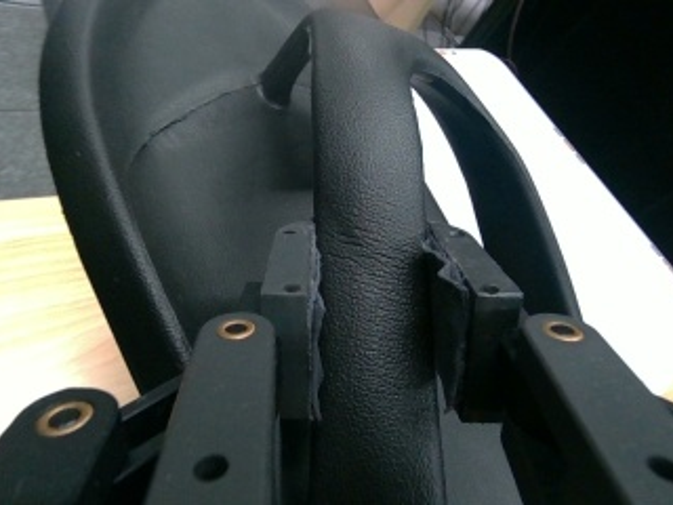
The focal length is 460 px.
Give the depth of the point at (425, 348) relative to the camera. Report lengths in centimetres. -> 10.2 cm
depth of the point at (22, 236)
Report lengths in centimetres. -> 31.7 cm
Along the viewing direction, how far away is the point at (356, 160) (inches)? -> 5.1 in
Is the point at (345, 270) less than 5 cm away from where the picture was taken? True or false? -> false
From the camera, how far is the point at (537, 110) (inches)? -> 14.0 in
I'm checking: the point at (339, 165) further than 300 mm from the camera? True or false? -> false
